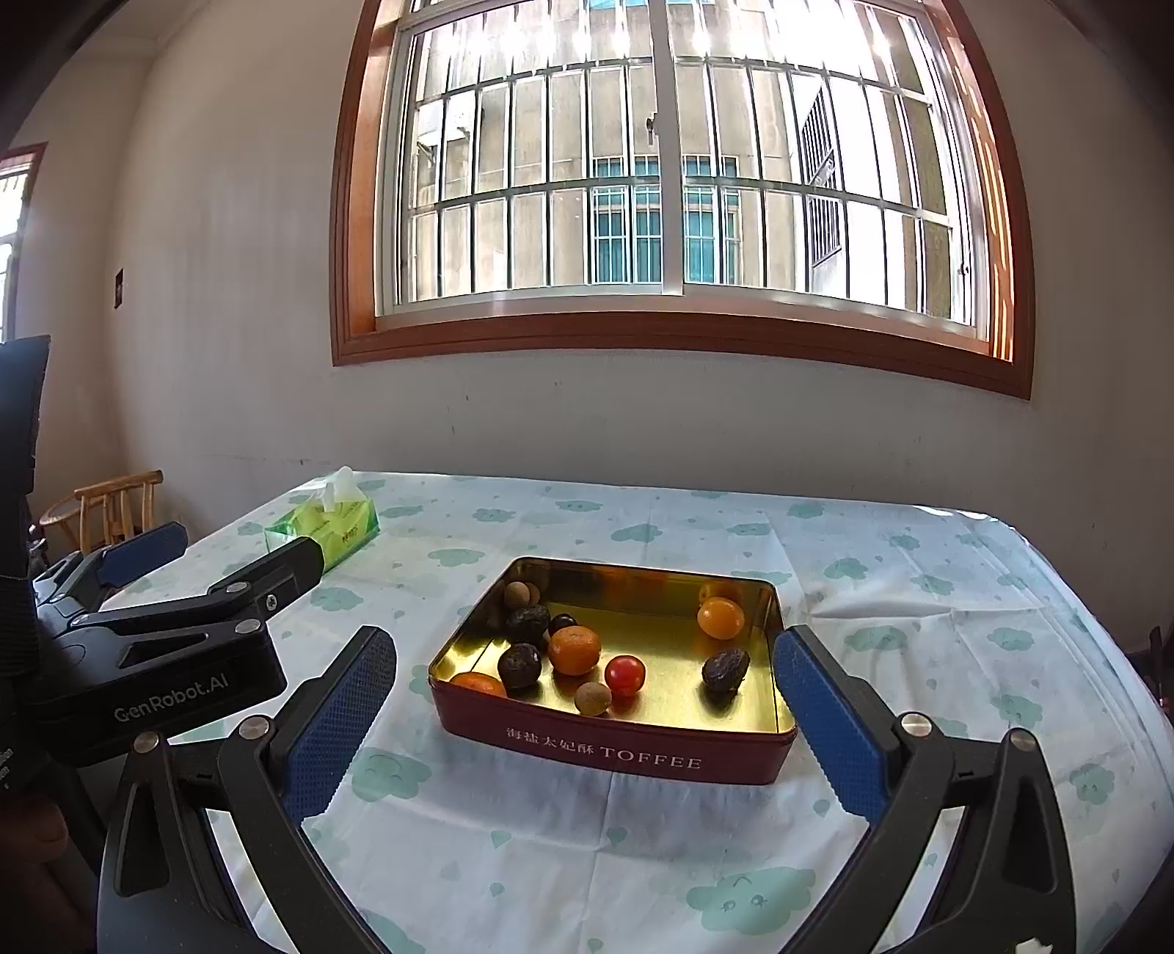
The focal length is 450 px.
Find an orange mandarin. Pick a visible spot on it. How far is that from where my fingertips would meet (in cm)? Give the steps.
Where the fingertips would meet: at (588, 624), depth: about 12.9 cm
Orange mandarin: at (574, 650), depth: about 32.7 cm
Forward = object depth - fingertip depth = 32.7 - 12.9 = 19.8 cm
Right of the fingertips: about -0.8 cm
Down from the fingertips: about 7.7 cm
Total distance = sqrt(forward^2 + right^2 + down^2) = sqrt(19.8^2 + (-0.8)^2 + 7.7^2) = 21.3 cm
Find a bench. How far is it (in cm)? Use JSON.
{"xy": [918, 586], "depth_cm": 41.0}
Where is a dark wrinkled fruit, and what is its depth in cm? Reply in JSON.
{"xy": [726, 671], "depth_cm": 30.2}
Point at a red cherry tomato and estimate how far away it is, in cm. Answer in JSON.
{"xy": [626, 675], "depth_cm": 30.5}
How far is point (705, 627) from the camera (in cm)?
36.2
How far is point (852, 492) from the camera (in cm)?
73.7
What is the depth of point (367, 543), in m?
0.549
